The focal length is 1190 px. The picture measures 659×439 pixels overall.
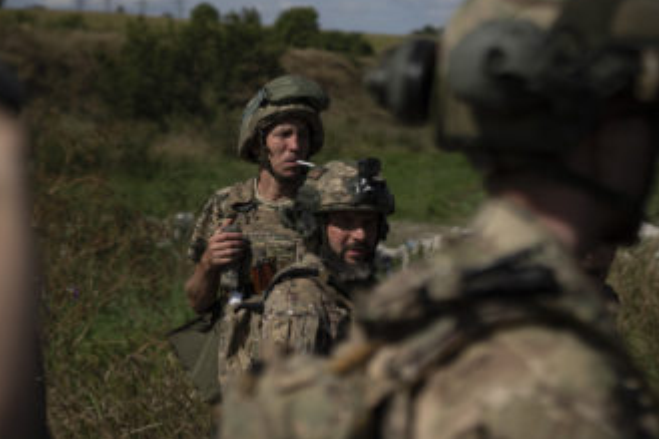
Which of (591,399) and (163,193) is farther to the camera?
(163,193)

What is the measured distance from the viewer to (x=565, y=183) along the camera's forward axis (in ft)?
7.68

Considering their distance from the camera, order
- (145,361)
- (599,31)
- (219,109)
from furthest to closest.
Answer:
(219,109) → (145,361) → (599,31)

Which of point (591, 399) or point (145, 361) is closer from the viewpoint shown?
point (591, 399)

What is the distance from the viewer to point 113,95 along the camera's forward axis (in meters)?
32.9

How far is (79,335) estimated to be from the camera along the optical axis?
8.44 m

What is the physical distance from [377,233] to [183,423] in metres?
1.94

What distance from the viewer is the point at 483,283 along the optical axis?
2.08 meters

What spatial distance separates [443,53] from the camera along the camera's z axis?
2.43 m

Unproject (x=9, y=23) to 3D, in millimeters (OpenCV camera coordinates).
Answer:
(-12094, -7419, 43887)

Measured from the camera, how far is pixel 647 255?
12.0m

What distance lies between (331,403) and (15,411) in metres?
0.96

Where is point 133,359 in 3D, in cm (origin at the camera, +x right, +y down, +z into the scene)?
(-132, 94, 790)

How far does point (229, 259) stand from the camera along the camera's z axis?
20.4ft

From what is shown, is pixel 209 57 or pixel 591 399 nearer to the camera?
pixel 591 399

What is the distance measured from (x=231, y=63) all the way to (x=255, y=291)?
2953 cm

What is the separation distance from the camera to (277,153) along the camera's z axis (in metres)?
6.65

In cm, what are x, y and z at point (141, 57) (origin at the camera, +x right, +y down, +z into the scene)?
(-555, -479, 3461)

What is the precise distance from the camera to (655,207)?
16.7 meters

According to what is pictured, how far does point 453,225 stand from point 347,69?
25.7 metres

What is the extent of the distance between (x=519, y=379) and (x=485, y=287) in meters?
0.18

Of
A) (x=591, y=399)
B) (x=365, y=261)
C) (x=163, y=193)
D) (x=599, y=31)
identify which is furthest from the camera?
(x=163, y=193)

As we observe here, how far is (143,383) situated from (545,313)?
570cm
